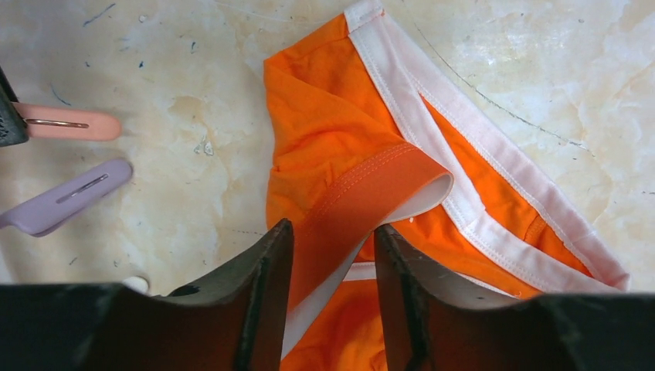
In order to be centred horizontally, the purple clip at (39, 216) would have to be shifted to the right.
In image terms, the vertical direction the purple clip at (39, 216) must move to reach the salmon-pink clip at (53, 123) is up.
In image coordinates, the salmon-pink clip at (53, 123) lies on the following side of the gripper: left.
